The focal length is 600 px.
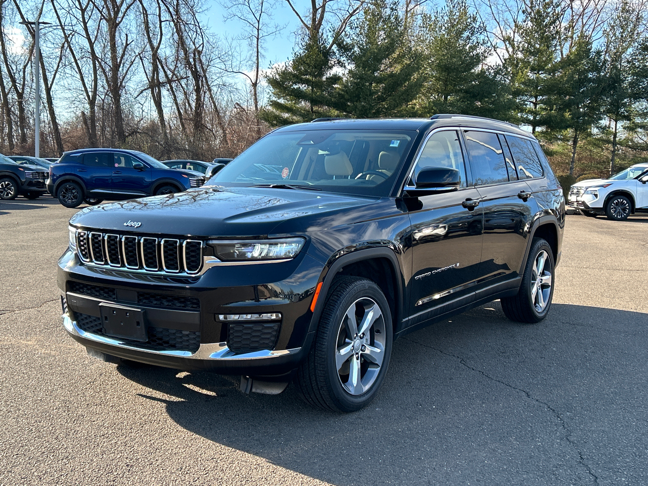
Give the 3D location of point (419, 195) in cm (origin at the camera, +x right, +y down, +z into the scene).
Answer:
(66, -33, 414)

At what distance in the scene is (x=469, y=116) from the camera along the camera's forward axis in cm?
535

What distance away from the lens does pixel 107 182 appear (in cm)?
1797

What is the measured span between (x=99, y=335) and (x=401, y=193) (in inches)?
83.3

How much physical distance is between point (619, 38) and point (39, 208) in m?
37.5

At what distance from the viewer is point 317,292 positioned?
3.26m

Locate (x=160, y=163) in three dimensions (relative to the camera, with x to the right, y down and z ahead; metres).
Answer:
(-5.11, -2.48, 18.70)

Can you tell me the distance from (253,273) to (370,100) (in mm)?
30373

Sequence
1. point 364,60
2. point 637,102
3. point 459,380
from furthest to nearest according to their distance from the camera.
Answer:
point 637,102 → point 364,60 → point 459,380

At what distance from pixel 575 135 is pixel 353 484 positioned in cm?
4055

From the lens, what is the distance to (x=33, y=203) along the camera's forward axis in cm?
1967

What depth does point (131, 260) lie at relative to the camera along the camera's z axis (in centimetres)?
328

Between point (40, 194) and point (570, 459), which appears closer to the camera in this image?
point (570, 459)

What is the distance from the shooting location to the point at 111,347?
11.0ft

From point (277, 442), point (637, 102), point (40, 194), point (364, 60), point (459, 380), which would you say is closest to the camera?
point (277, 442)

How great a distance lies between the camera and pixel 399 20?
3525 cm

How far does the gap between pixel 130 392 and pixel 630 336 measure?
445 centimetres

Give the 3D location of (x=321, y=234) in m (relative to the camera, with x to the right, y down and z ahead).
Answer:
(-0.01, -0.05, 3.34)

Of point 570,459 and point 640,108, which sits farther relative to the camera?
point 640,108

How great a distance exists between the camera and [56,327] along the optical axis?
5.29 m

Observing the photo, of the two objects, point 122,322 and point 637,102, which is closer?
point 122,322

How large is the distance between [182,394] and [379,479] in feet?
5.05

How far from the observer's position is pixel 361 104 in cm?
3225
